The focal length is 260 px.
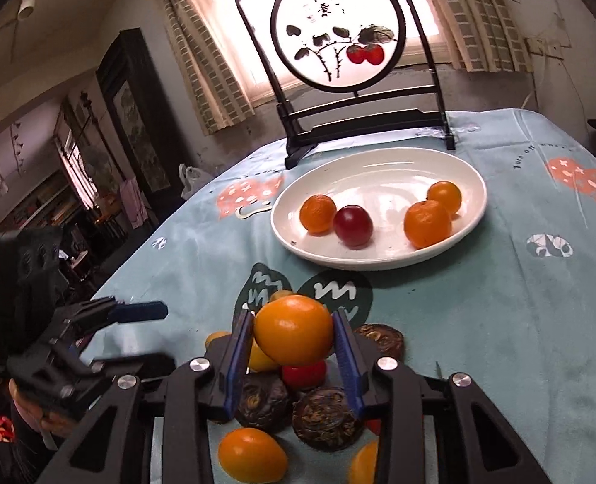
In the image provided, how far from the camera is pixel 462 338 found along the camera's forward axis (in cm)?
13.9

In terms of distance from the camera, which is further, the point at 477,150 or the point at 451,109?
the point at 451,109

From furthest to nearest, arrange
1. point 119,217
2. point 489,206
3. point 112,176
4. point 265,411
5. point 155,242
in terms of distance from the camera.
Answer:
1. point 119,217
2. point 112,176
3. point 155,242
4. point 489,206
5. point 265,411

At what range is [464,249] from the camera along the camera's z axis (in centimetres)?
19.8

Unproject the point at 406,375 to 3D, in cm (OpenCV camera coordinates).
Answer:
(3.5, 4.3, 6.9)

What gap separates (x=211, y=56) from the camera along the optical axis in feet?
3.25

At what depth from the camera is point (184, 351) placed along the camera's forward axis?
22.4cm

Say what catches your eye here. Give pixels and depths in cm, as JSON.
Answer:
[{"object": "counter", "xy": [505, 320], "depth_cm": 13.0}, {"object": "orange", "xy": [294, 328], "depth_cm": 10.2}]

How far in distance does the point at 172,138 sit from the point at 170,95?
310 millimetres

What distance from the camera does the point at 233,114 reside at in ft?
3.88

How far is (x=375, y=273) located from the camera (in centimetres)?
22.2

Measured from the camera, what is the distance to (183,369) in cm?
7.2

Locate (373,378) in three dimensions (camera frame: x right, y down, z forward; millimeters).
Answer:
(25, 45, 74)

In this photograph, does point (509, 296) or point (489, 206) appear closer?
point (509, 296)

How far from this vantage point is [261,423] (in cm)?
12.8

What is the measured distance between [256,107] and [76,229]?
3.35m

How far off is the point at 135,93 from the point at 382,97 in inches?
63.12

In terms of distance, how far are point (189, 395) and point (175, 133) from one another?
5.990 feet
